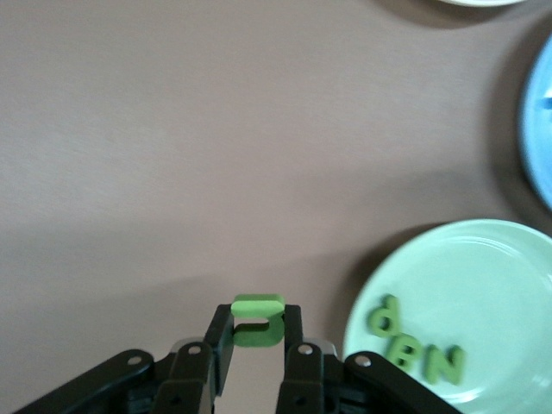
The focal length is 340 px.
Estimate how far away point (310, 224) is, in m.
0.260
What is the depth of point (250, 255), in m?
0.260
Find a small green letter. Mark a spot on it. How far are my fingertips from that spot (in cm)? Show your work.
Where the fingertips would meet: pixel (257, 337), depth ≈ 16.4 cm
Small green letter: pixel (384, 323), depth ≈ 26.6 cm
Forward = object depth − fingertip depth = 26.6 − 16.4 = 10.2 cm
Right of the fingertips ≈ 9.5 cm
Down from the fingertips ≈ 2.7 cm
Total distance = √(forward² + right² + down²) = √(10.2² + 9.5² + 2.7²) = 14.2 cm
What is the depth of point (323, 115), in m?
0.250
